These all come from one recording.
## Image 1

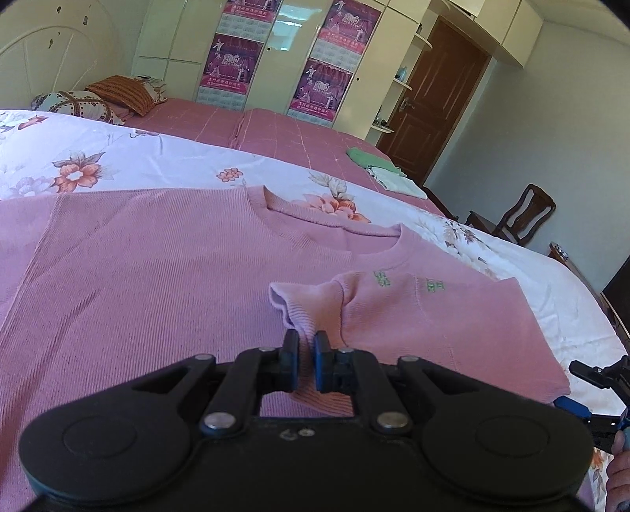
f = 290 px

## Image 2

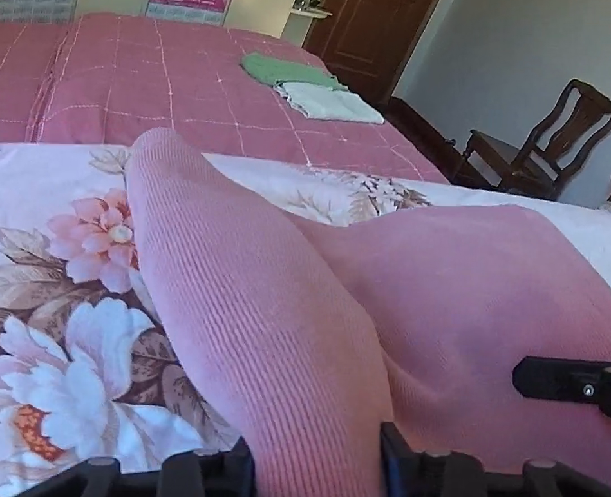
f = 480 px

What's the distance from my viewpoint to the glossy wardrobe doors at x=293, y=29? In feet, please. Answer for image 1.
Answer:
5.3
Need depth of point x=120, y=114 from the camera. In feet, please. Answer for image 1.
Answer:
3.3
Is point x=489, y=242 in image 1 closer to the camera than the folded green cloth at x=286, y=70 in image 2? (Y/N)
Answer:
Y
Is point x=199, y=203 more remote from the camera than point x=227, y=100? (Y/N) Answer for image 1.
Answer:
N
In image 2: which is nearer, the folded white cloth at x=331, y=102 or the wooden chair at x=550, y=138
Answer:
folded white cloth
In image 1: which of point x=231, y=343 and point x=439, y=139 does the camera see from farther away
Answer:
point x=439, y=139
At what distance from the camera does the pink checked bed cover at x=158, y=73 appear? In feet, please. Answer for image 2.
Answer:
3.9
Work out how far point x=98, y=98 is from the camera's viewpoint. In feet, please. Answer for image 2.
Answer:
3.1
